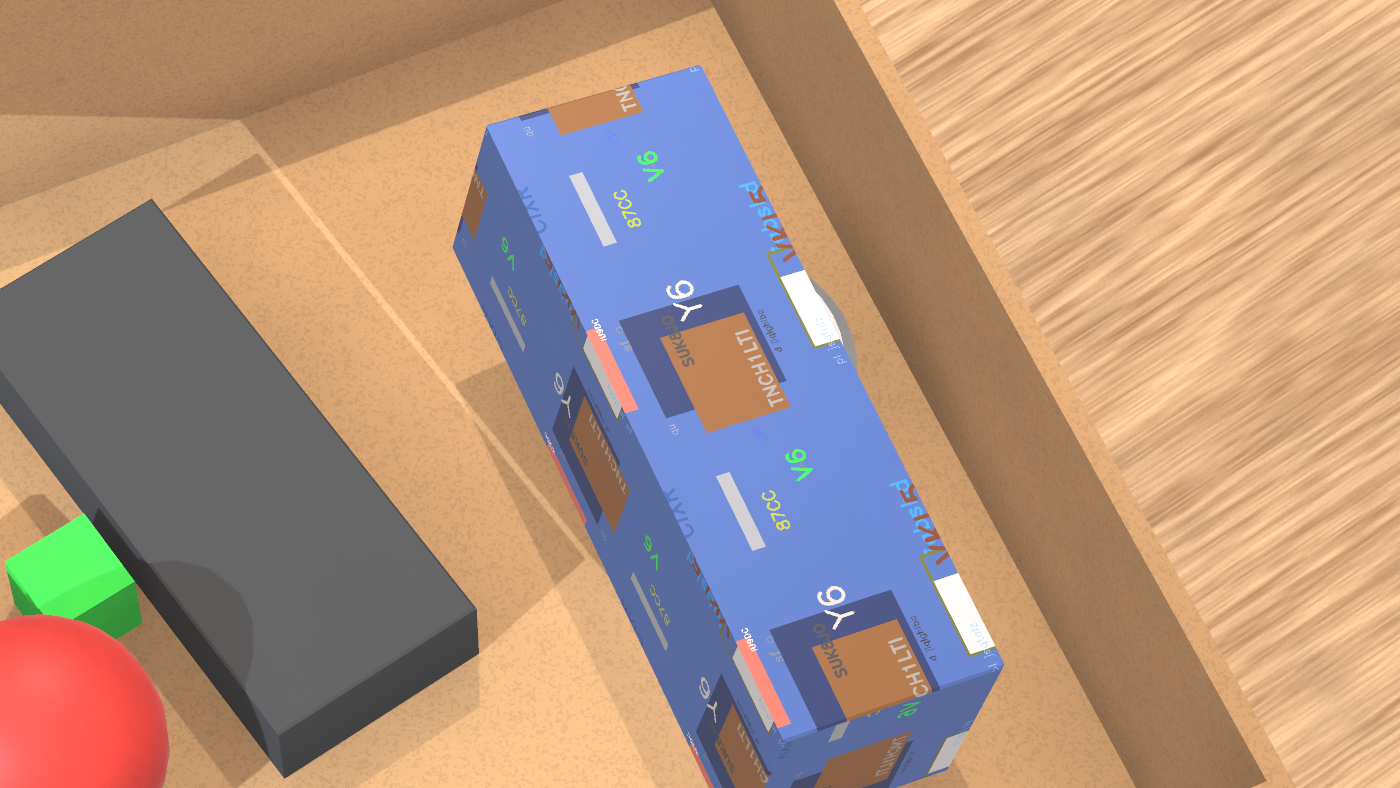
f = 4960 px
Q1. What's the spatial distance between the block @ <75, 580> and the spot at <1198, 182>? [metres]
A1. Roughly 0.39 m.

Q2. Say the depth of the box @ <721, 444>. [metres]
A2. Roughly 1.43 m.

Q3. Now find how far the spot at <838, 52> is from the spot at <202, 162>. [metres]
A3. Roughly 0.22 m.

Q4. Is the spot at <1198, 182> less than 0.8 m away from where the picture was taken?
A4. Nope.

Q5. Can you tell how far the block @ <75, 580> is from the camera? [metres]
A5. Roughly 1.50 m.

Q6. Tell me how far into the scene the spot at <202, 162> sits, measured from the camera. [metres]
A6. Roughly 1.60 m.

